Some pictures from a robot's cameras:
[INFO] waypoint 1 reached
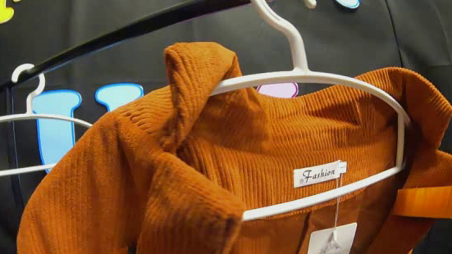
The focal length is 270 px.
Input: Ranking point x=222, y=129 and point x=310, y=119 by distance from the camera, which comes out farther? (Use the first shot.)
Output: point x=310, y=119
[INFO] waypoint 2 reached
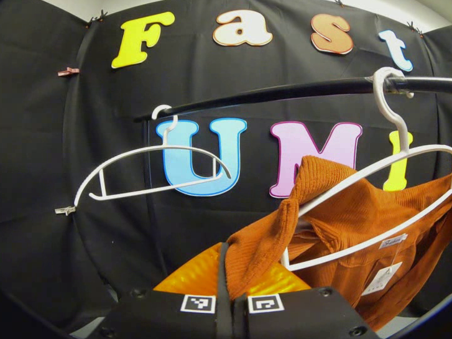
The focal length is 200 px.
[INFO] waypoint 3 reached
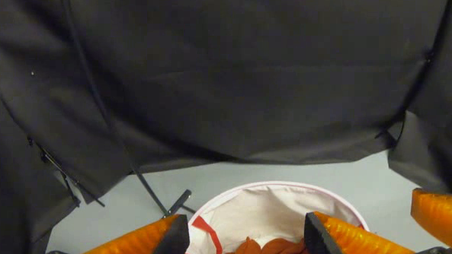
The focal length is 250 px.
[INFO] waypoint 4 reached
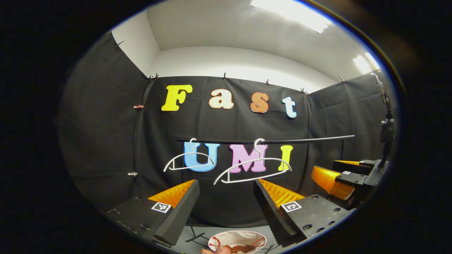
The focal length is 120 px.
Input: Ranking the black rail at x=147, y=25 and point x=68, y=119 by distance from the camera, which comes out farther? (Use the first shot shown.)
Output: point x=68, y=119
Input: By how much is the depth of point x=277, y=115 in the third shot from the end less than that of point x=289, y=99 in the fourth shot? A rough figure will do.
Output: 478mm
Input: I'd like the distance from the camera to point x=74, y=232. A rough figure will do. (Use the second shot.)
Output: 728mm
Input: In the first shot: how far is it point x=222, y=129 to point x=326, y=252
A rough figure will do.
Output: 179mm
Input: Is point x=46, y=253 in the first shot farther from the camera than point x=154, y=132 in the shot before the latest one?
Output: no
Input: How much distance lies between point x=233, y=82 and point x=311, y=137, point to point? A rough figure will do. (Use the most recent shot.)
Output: 1115mm
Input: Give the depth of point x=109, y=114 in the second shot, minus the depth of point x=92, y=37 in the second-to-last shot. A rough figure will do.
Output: 122mm
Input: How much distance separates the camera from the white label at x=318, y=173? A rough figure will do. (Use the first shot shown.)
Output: 207mm
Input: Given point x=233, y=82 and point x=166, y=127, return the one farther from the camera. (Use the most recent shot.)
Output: point x=233, y=82
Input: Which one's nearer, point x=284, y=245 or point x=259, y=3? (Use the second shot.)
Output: point x=284, y=245
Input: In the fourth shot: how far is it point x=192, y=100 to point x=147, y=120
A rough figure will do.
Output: 501mm
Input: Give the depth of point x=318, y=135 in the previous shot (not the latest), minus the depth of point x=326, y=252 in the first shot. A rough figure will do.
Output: 729mm
